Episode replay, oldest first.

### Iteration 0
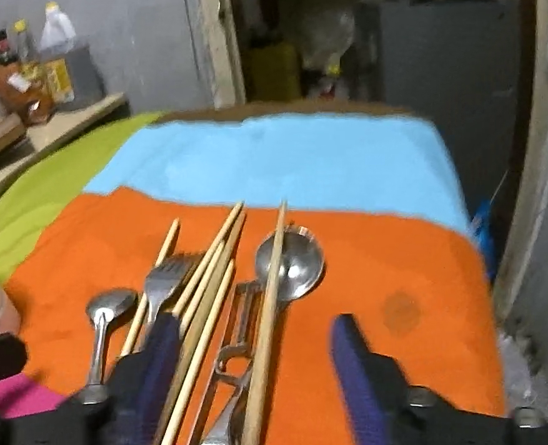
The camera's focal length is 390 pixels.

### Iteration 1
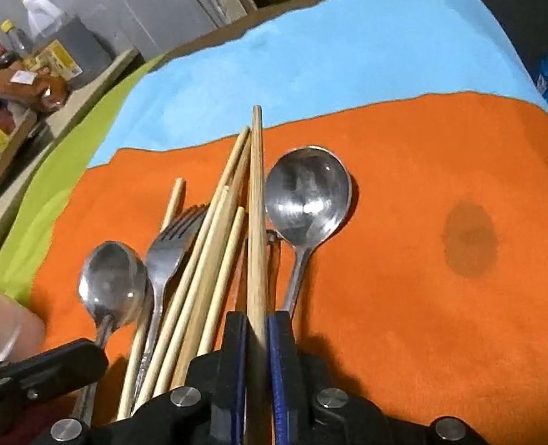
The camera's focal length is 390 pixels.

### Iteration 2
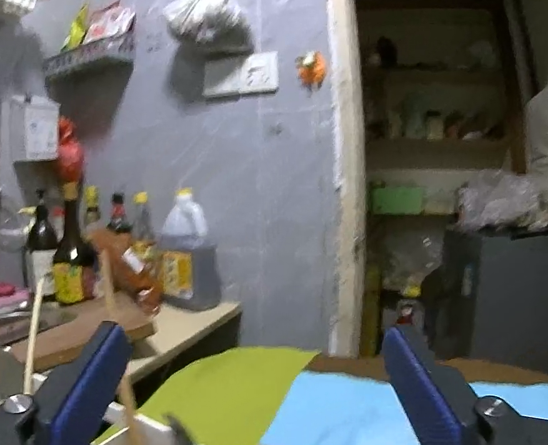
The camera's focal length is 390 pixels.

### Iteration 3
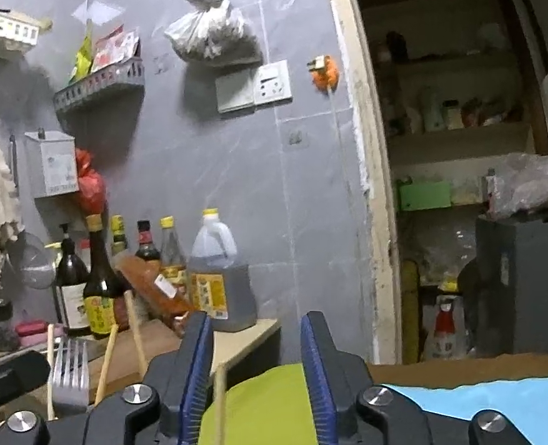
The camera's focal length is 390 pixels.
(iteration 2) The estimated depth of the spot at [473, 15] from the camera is 171.1 cm.
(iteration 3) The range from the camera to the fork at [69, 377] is 21.7 cm.
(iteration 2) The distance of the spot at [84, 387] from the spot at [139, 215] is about 85.5 cm.
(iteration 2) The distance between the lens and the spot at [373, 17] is 191.8 cm.
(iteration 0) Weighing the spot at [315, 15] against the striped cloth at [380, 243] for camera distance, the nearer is the striped cloth at [380, 243].
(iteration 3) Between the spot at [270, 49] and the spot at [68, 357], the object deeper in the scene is the spot at [270, 49].
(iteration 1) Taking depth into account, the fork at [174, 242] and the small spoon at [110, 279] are 3.9 cm apart.
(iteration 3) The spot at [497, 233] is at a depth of 110.1 cm.
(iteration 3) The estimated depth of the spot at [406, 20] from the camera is 183.2 cm.
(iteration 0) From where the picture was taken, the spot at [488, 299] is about 20.8 cm away.
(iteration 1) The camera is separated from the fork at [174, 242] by 19.4 cm.
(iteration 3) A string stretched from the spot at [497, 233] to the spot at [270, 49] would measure 90.0 cm.
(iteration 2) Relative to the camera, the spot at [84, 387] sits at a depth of 8.2 cm.
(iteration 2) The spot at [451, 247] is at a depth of 133.9 cm.
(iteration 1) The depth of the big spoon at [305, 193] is 17.0 cm.
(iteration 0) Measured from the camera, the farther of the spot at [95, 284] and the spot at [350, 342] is the spot at [95, 284].
